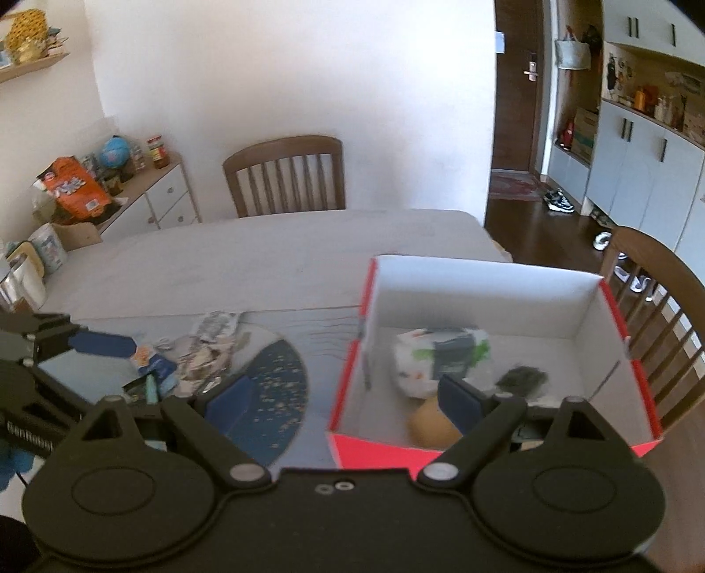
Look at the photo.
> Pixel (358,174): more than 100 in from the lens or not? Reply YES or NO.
NO
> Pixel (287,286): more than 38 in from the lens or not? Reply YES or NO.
NO
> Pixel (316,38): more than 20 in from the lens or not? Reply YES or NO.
YES
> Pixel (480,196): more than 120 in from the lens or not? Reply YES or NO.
NO
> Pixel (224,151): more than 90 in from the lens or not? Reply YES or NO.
NO
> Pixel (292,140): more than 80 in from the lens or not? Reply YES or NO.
NO
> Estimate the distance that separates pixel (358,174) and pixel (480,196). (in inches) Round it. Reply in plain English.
It's about 21 in.
